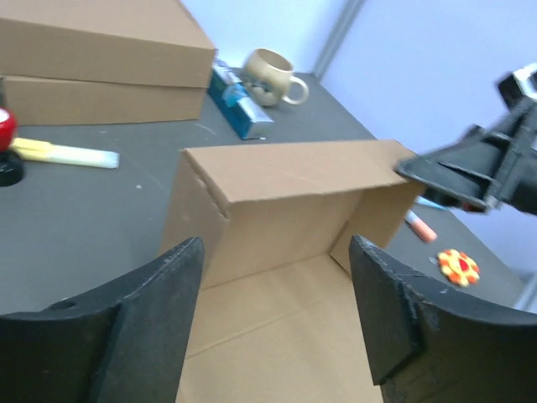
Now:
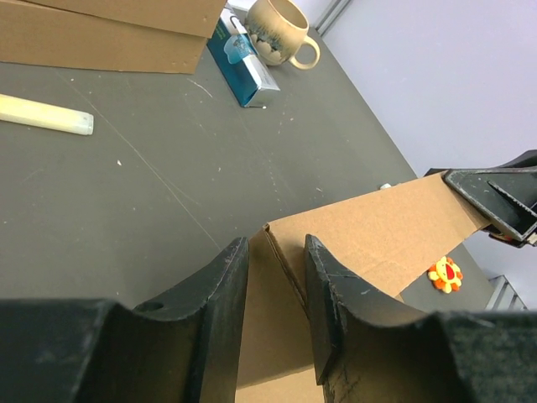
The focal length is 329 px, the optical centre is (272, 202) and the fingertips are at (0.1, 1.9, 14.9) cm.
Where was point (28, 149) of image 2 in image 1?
[71, 180]
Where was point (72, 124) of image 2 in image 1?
[102, 161]
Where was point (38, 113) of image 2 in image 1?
[76, 155]
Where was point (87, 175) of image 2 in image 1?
[115, 196]
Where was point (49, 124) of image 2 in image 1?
[85, 162]
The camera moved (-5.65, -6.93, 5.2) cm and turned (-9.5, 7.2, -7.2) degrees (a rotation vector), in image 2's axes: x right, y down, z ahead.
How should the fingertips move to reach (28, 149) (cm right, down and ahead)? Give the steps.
Match in image 1: (71, 180)
Lens distortion: small
With the camera's turn undone = (71, 180) rotated by (9.5, -7.2, 7.2) degrees = (10, 88)
Parallax in y = 88 - 149 = -61 px
Pixels from centre = 88 - 202 = -114 px
Depth = (focal length · move down - pixels from centre · move ahead) / parallax = (329 · (-6.93) - (-114) · 5.2) / (-61) = (-2279.97 - (-592.8)) / (-61) = -1687.17 / (-61) = 27.7 cm
Right of the camera ≈ -20.9 cm
Down from the camera ≈ -4.5 cm
From the fingertips = (right, down, depth) - fingertips = (-20.9, -4.5, 27.7) - (0.1, 1.9, 14.9) = (-21.0, -6.4, 12.8) cm
Is that point where the fingertips would close? no
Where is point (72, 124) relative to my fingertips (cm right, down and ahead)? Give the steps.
Match in image 1: (102, 161)
Lens distortion: small
With the camera's turn undone = (102, 161) rotated by (9.5, -7.2, 7.2) degrees = (48, 71)
Parallax in y = 71 - 124 = -53 px
Pixels from centre = 71 - 202 = -131 px
Depth = (focal length · move down - pixels from centre · move ahead) / parallax = (329 · (-6.93) - (-131) · 5.2) / (-53) = (-2279.97 - (-681.2)) / (-53) = -1598.77 / (-53) = 30.2 cm
Right of the camera ≈ -18.6 cm
Down from the camera ≈ -7.2 cm
From the fingertips = (right, down, depth) - fingertips = (-18.6, -7.2, 30.2) - (0.1, 1.9, 14.9) = (-18.7, -9.1, 15.3) cm
Is that point where the fingertips would close? no
